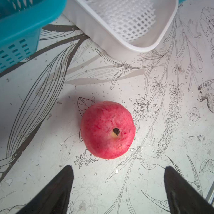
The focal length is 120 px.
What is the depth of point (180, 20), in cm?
30.1
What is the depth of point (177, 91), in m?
0.275
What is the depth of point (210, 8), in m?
0.354
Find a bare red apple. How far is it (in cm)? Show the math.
Location: (107, 129)
Edge pixels: (83, 141), (132, 118)
Span in the image = √((132 - 83)² + (141 - 118)²) = 54 px
Physical span ≈ 6.4 cm
Distance from the camera = focal length × physical span / span in the image = 120 × 6.4 / 54 = 14.2 cm
